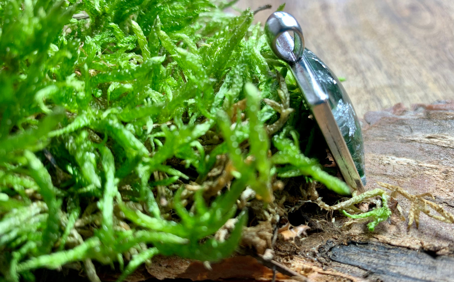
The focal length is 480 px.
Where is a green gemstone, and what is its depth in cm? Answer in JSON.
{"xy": [340, 110], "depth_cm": 8.2}
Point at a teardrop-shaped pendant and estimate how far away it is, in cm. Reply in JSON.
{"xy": [322, 97], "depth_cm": 7.5}
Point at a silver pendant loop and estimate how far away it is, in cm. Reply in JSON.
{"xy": [284, 36], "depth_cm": 8.6}
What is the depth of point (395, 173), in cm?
9.4
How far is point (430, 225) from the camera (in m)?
0.081
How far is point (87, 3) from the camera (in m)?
0.089
